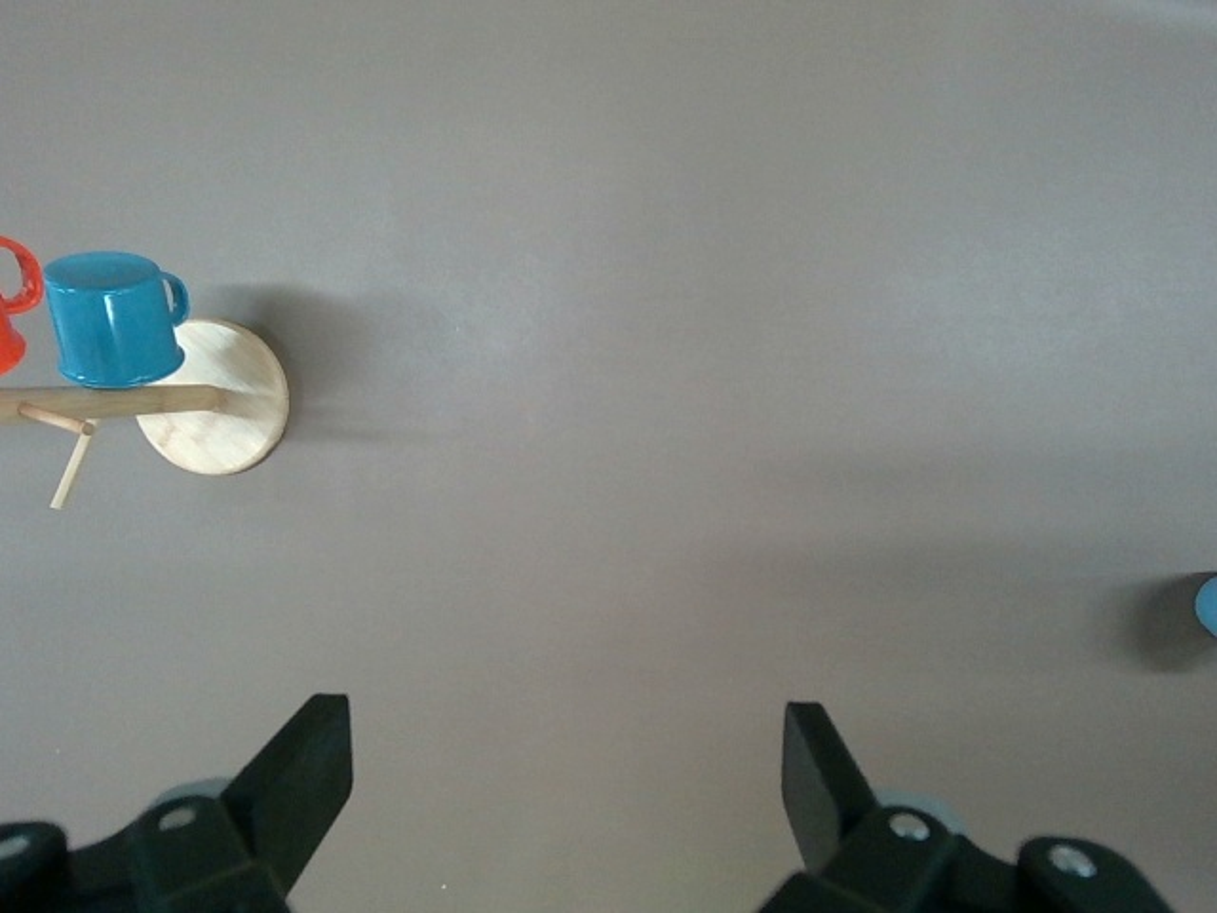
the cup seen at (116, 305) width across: 9 centimeters
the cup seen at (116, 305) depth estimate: 46 centimeters
